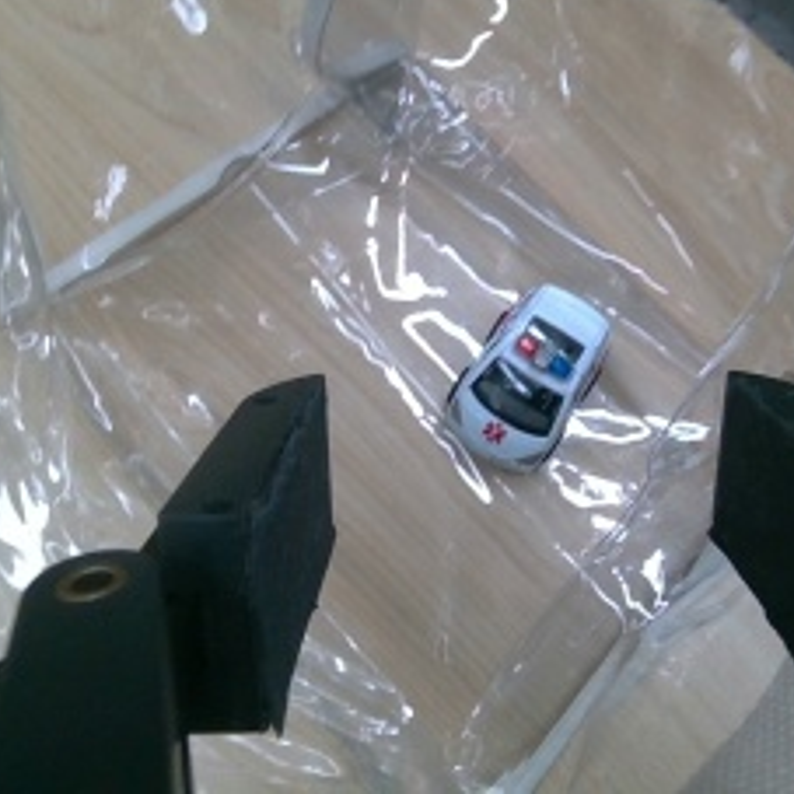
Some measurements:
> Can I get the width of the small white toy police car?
3.6 cm
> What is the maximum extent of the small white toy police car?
6.3 cm
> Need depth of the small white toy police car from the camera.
25.3 cm
